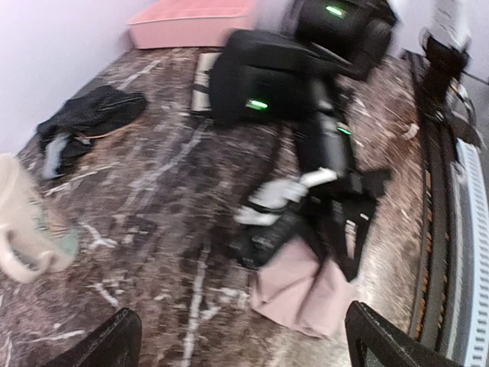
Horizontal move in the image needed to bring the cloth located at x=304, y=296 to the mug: left.
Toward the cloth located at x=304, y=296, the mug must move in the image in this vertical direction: down.
